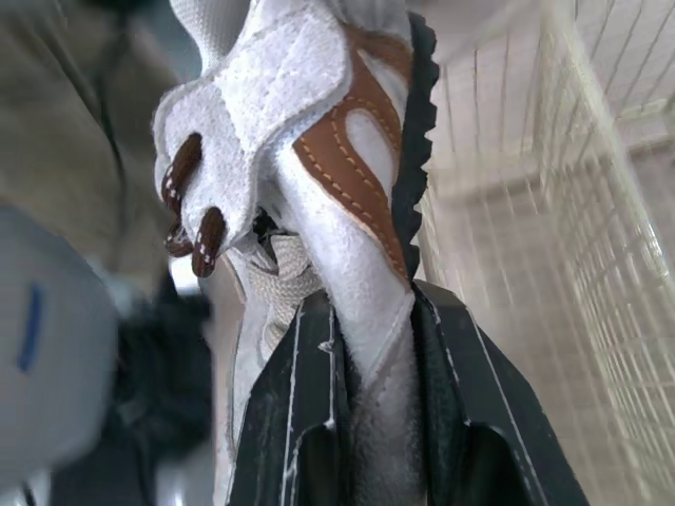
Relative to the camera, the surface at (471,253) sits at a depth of 9.8 in.
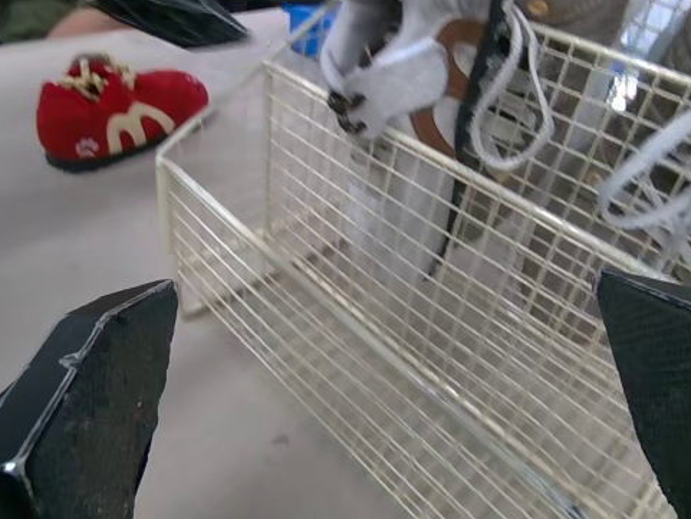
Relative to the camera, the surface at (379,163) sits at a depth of 9.4 in.
